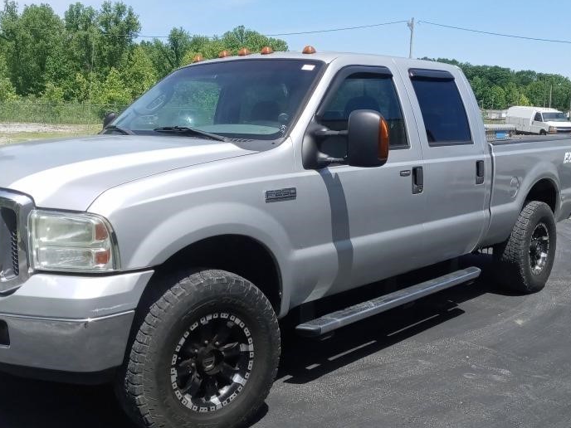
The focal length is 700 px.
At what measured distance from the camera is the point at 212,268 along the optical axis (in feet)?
12.8

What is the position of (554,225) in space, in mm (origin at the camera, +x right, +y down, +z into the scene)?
(2670, 112, 7101)

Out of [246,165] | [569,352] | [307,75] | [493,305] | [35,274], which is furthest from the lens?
[493,305]

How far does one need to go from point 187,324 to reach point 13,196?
40.9 inches

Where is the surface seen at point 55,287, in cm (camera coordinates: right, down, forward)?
(-104, 33, 315)

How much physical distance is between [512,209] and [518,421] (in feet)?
8.95

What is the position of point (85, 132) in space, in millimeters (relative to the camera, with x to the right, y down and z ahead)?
(-11580, -4744, 40486)

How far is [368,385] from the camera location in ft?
15.1

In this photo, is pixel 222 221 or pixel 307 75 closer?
pixel 222 221

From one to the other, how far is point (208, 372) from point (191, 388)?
13 centimetres

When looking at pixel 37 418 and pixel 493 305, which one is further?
pixel 493 305

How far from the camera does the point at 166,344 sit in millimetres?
3406

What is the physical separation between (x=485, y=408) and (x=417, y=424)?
53 cm

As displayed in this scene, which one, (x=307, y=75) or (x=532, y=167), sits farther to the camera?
(x=532, y=167)

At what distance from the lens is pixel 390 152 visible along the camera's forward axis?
4.85 m

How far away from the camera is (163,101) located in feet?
16.5

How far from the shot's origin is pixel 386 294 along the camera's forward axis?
207 inches

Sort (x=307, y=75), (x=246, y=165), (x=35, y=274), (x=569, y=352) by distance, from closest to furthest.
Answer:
(x=35, y=274)
(x=246, y=165)
(x=307, y=75)
(x=569, y=352)

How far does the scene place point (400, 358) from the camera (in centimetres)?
515

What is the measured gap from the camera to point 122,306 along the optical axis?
10.6ft

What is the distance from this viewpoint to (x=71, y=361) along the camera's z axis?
10.4ft

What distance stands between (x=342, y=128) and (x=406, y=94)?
0.86 m

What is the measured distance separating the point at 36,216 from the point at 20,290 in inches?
13.7
